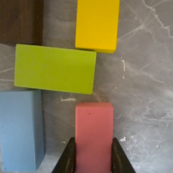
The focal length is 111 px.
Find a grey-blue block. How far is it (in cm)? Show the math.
Pixel: (21, 129)
Endpoints: (18, 88), (24, 171)
Apparent size = √((24 − 18)² + (171 − 88)²) = 83 px
Physical size ≈ 6.2 cm
Depth = focal length × physical size / apparent size = 111 × 6.2 / 83 = 8.3 cm
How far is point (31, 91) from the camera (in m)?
0.09
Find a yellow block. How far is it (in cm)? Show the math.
Pixel: (97, 17)
Endpoints: (76, 17), (118, 19)
Apparent size = √((118 − 76)² + (19 − 17)²) = 42 px
Physical size ≈ 3.0 cm
Depth = focal length × physical size / apparent size = 111 × 3.0 / 42 = 7.9 cm
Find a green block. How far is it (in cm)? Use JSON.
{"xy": [54, 68], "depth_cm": 8.2}
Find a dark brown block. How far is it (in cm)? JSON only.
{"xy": [19, 14], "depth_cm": 8.0}
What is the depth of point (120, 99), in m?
0.10
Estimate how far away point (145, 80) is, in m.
0.09
